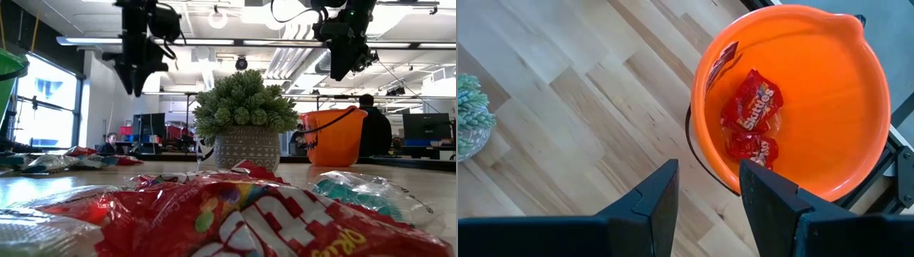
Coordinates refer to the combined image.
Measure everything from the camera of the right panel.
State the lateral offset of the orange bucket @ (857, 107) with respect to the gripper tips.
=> right by 0.144 metres
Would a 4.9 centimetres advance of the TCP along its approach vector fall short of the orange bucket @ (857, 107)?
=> yes
